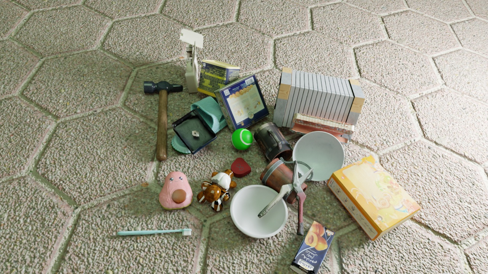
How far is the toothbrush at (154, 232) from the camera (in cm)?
86.8
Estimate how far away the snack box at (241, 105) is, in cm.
110.5
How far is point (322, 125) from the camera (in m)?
1.008
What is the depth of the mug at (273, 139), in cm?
102.8
